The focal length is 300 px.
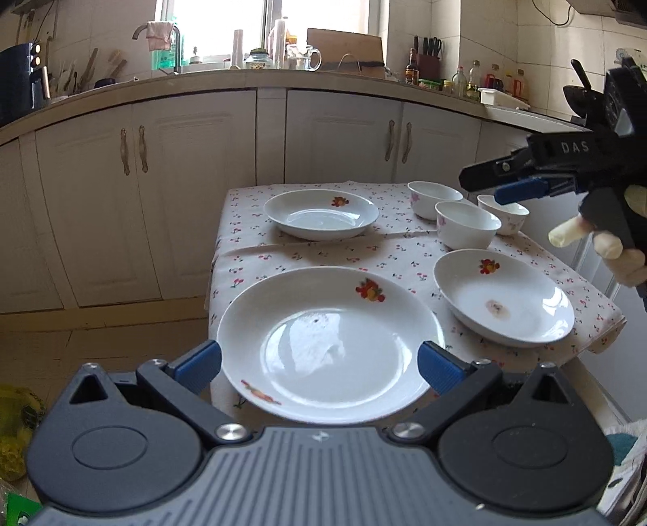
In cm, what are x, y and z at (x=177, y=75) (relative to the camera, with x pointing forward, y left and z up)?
(60.6, 37.8, 52.0)

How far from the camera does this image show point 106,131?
642 mm

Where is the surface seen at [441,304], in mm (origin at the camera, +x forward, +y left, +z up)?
(316, -134, -36)

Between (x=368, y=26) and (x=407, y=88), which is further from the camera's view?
(x=368, y=26)

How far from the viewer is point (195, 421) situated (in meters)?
0.062

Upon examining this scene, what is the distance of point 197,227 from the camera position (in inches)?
35.37

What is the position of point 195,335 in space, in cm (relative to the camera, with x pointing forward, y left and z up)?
(100.5, 45.1, -22.9)

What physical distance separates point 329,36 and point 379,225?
3.660 ft

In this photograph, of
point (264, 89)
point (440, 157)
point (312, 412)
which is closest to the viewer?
point (312, 412)

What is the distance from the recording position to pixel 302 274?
30.3 cm

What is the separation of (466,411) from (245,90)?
0.887 meters

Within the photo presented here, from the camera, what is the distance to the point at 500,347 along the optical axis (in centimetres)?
25.5

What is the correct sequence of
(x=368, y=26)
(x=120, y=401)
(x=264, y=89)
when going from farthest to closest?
(x=368, y=26)
(x=264, y=89)
(x=120, y=401)

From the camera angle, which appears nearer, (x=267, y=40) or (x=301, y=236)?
(x=301, y=236)

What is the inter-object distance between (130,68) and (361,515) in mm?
1498

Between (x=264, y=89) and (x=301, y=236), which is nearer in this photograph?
(x=301, y=236)

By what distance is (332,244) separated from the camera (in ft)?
1.406

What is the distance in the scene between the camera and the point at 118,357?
87.1 centimetres

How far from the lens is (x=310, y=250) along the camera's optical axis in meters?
0.410

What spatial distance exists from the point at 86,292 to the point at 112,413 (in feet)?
3.815

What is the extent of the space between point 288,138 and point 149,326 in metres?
0.843

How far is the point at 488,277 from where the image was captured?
1.162ft

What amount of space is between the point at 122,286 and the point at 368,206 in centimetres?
91.3
